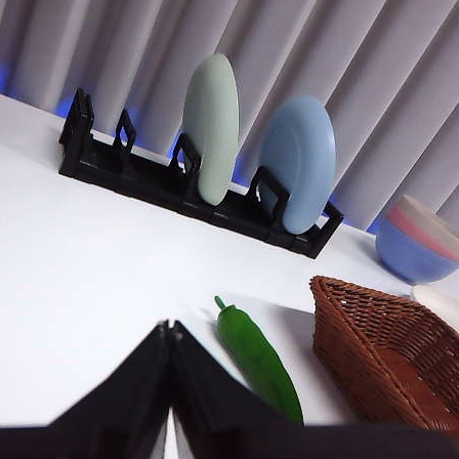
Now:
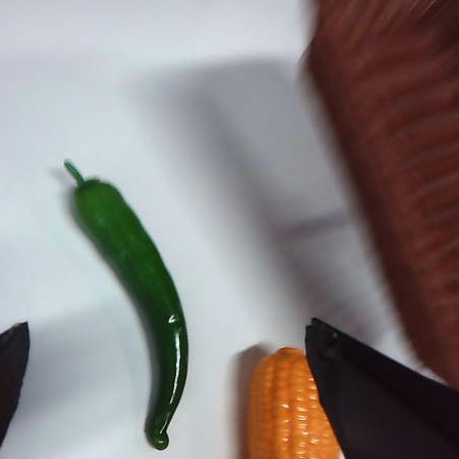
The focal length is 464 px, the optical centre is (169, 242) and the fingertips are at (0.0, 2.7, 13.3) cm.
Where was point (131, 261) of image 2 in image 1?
[257, 357]
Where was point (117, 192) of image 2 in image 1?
[247, 315]
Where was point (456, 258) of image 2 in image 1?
out of view
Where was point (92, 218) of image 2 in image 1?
[230, 328]
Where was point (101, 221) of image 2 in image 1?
[237, 331]
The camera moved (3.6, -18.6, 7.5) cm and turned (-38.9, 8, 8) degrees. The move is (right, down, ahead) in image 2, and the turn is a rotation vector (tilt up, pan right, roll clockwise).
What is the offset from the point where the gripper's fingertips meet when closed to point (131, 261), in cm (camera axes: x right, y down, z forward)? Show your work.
Match in image 1: (257, 357)
Lens distortion: small
With the camera's turn undone = (257, 357) rotated by (38.9, -8, -8) degrees = (185, 17)
Shift in y = 17 - 261 = -244 px
Pixels from centre = 17 - 242 = -225 px
Depth = (focal length * move down - pixels from centre * move ahead) / shift = (464 * (-18.6) - (-225) * 7.5) / (-244) = (-8630.4 - (-1687.5)) / (-244) = -6942.9 / (-244) = 28.5 cm
Right of the camera = (x - centre x) * depth / focal length = (131 - 169) * 28.5 / 464 = -2.3 cm
Down from the camera = (y - centre y) * depth / focal length = (261 - 242) * 28.5 / 464 = 1.2 cm
From the fingertips = (right, down, depth) - fingertips = (-2.3, 1.2, 28.5) - (0.0, 2.7, 13.3) = (-2.3, -1.5, 15.2) cm
Would closing now pinch that exact spot? no
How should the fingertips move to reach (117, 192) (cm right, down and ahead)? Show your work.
Match in image 1: (247, 315)
Lens distortion: small
With the camera's turn undone = (247, 315) rotated by (38.9, -8, -8) degrees = (171, -33)
Shift in y = -33 - 192 = -225 px
Pixels from centre = -33 - 242 = -275 px
Depth = (focal length * move down - pixels from centre * move ahead) / shift = (464 * (-18.6) - (-275) * 7.5) / (-225) = (-8630.4 - (-2062.5)) / (-225) = -6567.9 / (-225) = 29.2 cm
Right of the camera = (x - centre x) * depth / focal length = (117 - 169) * 29.2 / 464 = -3.3 cm
Down from the camera = (y - centre y) * depth / focal length = (192 - 242) * 29.2 / 464 = -3.1 cm
From the fingertips = (right, down, depth) - fingertips = (-3.3, -3.1, 29.2) - (0.0, 2.7, 13.3) = (-3.3, -5.8, 15.9) cm
Would closing now pinch that exact spot? no
